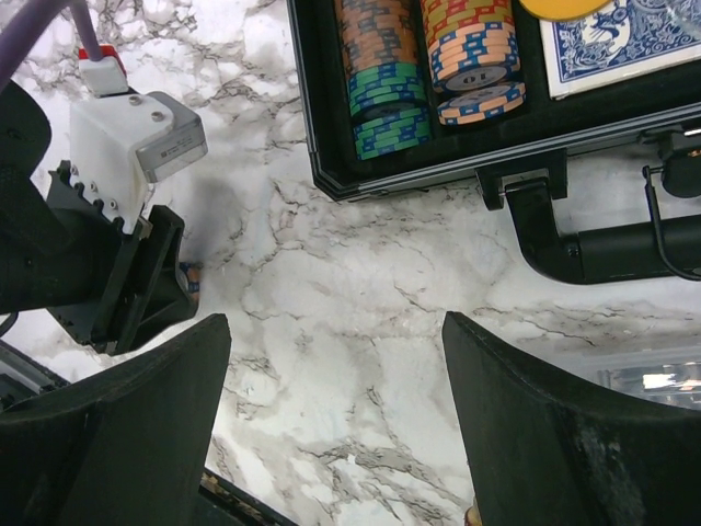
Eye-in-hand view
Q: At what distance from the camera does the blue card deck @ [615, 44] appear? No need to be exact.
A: Roughly 17 cm
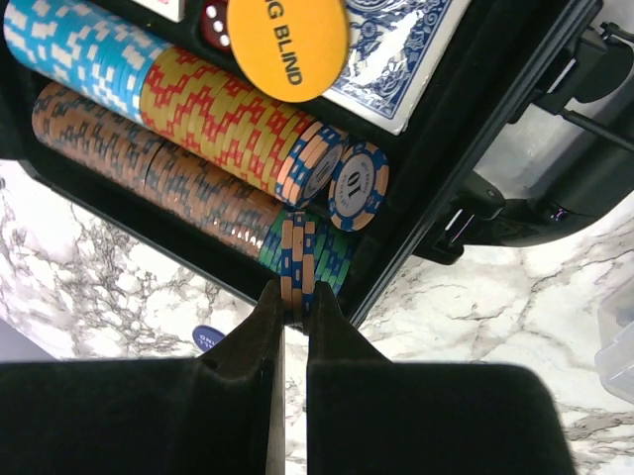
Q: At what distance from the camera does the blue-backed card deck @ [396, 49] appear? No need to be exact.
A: Roughly 13 cm
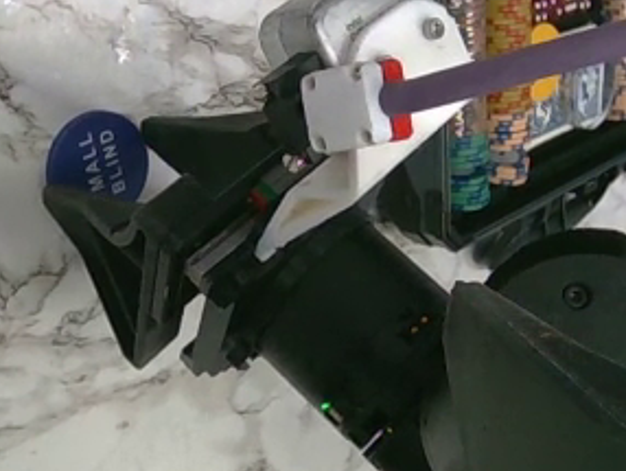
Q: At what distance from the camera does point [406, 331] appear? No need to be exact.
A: Roughly 25 cm
